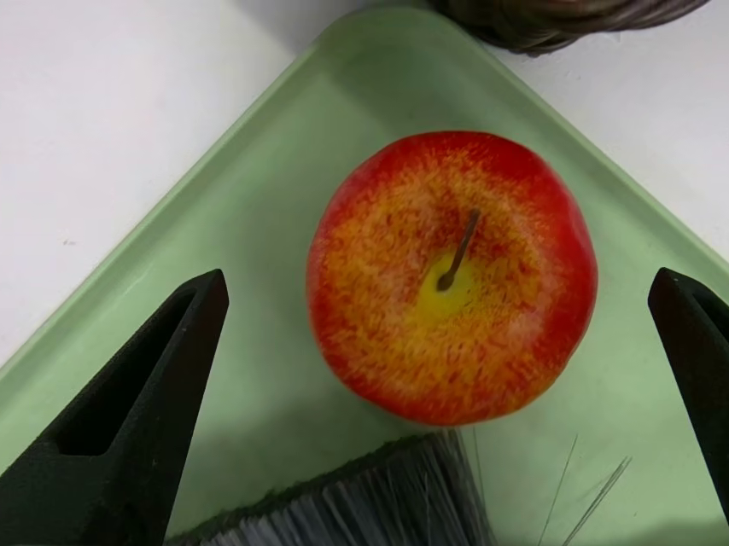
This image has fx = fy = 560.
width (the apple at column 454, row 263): 0.071 metres
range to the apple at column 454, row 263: 0.132 metres
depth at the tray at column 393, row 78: 0.203 metres
